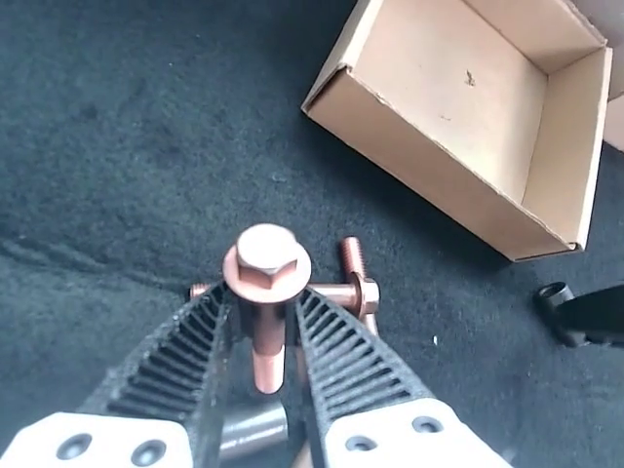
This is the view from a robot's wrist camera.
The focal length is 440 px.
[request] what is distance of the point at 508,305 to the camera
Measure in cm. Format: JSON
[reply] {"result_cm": 23.8}
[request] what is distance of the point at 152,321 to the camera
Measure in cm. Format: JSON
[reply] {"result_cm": 15.9}
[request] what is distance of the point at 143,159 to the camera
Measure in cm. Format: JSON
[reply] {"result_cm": 17.3}
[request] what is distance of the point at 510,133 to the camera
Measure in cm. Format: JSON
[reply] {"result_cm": 27.1}
